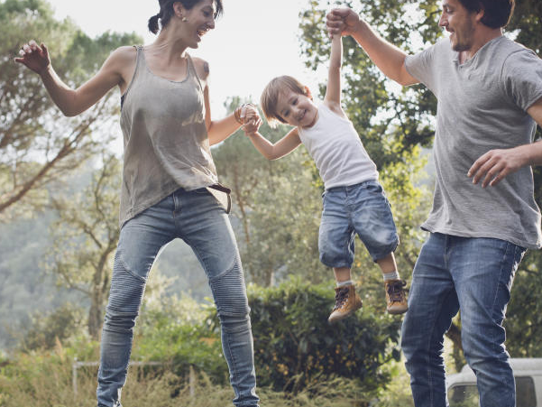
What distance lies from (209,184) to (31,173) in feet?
53.0

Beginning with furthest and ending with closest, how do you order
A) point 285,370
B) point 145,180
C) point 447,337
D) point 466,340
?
point 447,337
point 285,370
point 145,180
point 466,340

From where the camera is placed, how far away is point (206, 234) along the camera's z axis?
269cm

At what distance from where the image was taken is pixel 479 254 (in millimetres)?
2148

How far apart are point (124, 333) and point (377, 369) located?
5.60m

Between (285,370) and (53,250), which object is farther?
(53,250)

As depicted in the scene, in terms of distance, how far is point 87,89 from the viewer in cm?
269

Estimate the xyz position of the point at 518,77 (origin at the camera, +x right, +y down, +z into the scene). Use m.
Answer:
(0.65, -0.33, 2.11)

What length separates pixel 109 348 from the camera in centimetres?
261

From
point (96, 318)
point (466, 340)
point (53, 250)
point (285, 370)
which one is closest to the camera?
point (466, 340)

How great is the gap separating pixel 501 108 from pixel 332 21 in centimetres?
72

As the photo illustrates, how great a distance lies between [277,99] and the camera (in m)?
3.03

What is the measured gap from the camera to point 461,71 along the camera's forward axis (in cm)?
230

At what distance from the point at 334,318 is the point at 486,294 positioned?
91 centimetres

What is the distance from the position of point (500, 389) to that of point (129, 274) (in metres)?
1.20

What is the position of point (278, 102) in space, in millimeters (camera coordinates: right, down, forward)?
(27, -379, 3027)

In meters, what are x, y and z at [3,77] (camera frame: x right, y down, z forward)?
(-5.29, -2.49, 15.94)

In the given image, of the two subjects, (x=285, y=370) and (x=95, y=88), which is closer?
(x=95, y=88)

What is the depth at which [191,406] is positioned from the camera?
5.23m

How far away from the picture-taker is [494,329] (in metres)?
2.13

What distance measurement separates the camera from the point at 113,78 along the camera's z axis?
2719mm

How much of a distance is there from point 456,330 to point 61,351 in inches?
290
